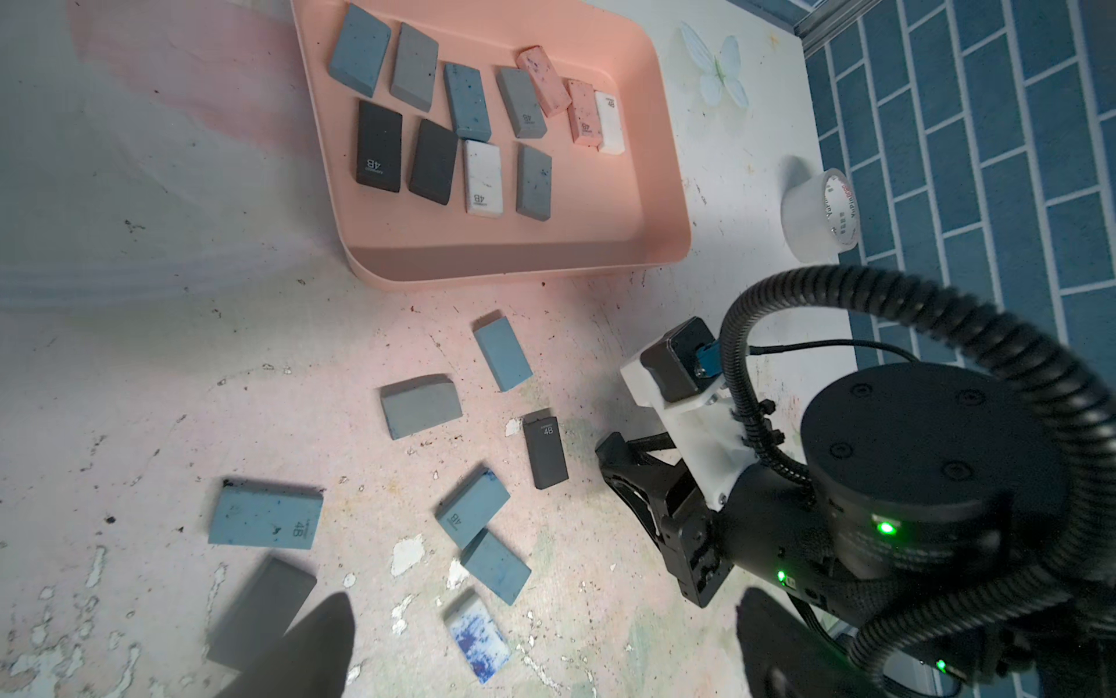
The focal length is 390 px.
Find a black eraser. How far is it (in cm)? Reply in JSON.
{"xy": [378, 122], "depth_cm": 23.8}
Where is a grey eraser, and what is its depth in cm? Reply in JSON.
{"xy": [416, 54], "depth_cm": 25.7}
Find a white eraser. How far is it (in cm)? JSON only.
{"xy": [482, 153], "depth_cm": 26.9}
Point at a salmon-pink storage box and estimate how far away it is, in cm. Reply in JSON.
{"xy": [618, 226], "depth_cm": 34.6}
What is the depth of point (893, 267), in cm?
55.2
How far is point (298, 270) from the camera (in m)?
0.22
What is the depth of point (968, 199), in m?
0.48
